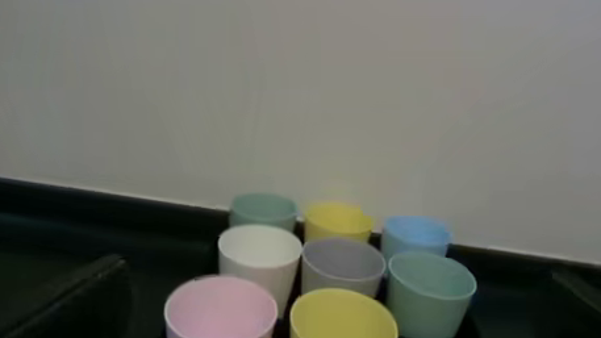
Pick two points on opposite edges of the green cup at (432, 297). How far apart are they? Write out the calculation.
True size ≈ 6.8 cm
Edges: (388, 292), (469, 302)
Size in pixels = √((469 − 388)² + (302 − 292)²) = 82 px
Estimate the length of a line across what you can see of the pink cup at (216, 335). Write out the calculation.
True size ≈ 6.7 cm
Edges: (167, 335), (271, 335)
Size in pixels = 271 − 167 = 104 px
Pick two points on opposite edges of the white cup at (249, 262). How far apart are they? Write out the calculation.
True size ≈ 7.3 cm
Edges: (220, 253), (293, 277)
Size in pixels = √((293 − 220)² + (277 − 253)²) = 77 px
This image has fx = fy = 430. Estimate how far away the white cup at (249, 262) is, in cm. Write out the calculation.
Depth = focal length × true size ÷ size in pixels = 430 × 7.3 ÷ 77 = 40.8 cm
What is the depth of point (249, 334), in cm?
32.3
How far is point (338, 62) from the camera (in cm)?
47.5
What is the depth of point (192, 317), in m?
0.316
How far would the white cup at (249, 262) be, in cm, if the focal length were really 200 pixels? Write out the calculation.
Depth = focal length × true size ÷ size in pixels = 200 × 7.3 ÷ 77 = 19.0 cm
